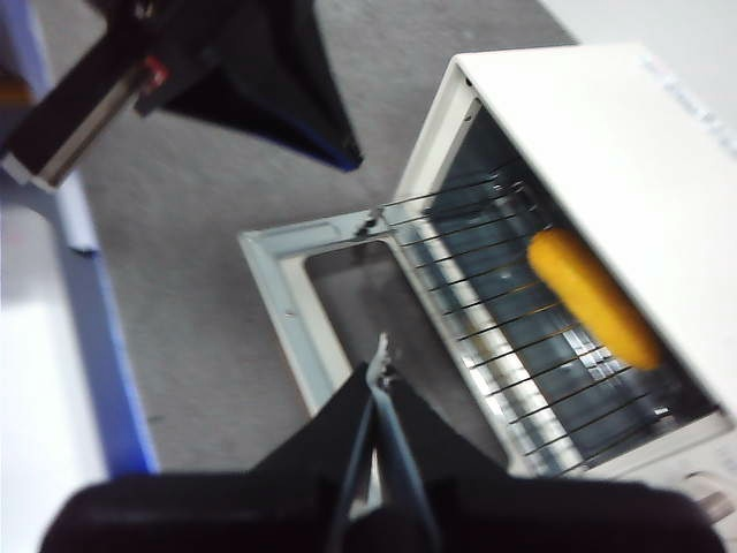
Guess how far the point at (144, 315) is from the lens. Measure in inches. Approx. 16.6 in
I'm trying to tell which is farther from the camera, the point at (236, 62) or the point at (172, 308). The point at (172, 308)
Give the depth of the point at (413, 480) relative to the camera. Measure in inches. Approx. 3.2 in
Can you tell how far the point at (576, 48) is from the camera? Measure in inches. Approx. 16.9 in
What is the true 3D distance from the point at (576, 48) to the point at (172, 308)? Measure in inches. Approx. 15.6 in
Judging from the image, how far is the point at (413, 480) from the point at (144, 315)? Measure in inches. Approx. 15.5 in
